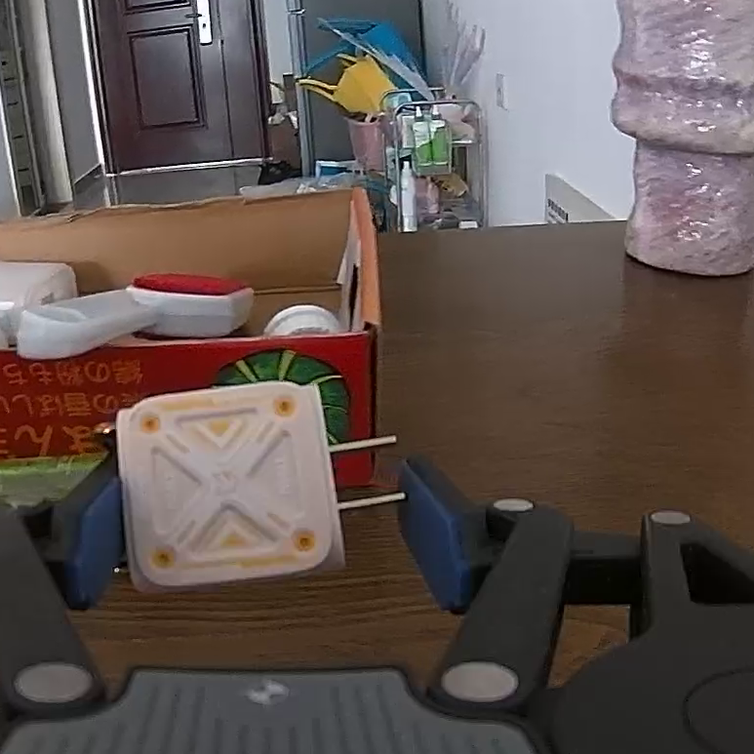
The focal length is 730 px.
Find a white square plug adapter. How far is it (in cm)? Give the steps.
Location: (231, 490)
Edges: (218, 387), (239, 582)
Size in the image = sqrt((239 - 218)^2 + (582 - 387)^2) = 196 px
True size ≈ 3.6 cm
Depth = focal length * true size / size in the image = 730 * 3.6 / 196 = 13.4 cm
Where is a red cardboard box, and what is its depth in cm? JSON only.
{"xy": [34, 424], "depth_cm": 29.0}
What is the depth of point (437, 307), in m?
0.460
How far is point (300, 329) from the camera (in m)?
0.355
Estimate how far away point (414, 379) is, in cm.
37.4
